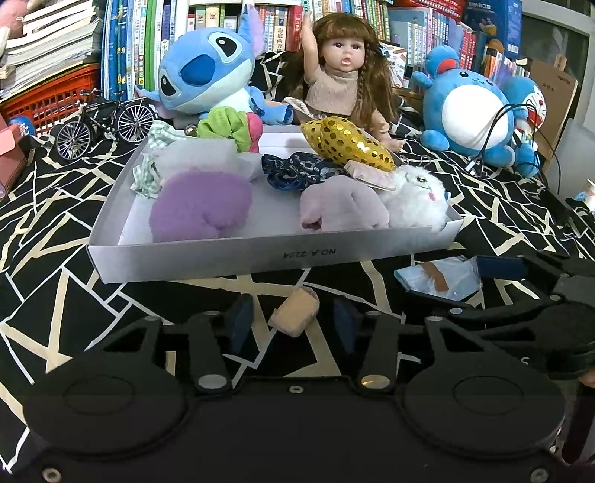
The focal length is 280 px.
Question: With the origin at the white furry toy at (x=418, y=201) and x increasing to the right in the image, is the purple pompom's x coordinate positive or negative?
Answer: Negative.

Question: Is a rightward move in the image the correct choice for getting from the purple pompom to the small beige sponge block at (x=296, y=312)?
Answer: Yes.

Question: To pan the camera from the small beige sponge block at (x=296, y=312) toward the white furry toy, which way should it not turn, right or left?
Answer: Left.

